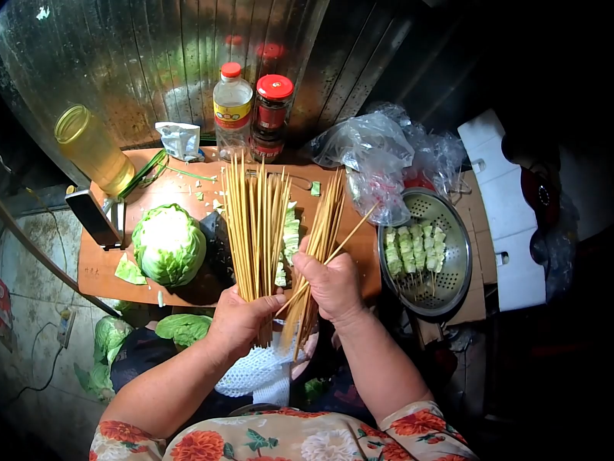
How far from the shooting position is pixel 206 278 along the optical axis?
0.473 meters

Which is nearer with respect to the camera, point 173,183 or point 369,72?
point 369,72

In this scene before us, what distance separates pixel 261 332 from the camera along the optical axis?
11.42 inches

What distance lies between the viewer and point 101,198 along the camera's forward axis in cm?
44.5

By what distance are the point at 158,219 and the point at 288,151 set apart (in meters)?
0.356

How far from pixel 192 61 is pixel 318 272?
42.7 centimetres

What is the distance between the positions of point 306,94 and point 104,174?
1.634 feet

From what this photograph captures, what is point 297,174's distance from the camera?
22.92 inches

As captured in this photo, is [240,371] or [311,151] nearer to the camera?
[240,371]

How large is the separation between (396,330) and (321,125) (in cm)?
73.9

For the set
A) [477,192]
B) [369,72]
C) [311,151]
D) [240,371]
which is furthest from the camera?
[477,192]

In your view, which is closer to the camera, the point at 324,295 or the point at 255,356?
the point at 324,295

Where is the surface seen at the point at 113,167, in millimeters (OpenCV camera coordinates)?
(-436, -139, 387)

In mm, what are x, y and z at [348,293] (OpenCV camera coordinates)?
(49, 75, 270)

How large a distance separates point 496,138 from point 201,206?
2.729 feet

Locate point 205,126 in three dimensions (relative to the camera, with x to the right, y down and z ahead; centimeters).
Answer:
(-25.4, -26.1, 51.8)

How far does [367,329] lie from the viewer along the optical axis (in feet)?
0.893

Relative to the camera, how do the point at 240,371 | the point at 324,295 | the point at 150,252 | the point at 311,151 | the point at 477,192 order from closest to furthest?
the point at 324,295 < the point at 150,252 < the point at 240,371 < the point at 311,151 < the point at 477,192

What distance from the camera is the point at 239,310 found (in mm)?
265

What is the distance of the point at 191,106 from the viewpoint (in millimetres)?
430

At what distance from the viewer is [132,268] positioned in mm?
427

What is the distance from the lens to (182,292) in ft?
1.510

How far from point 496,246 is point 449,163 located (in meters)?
0.310
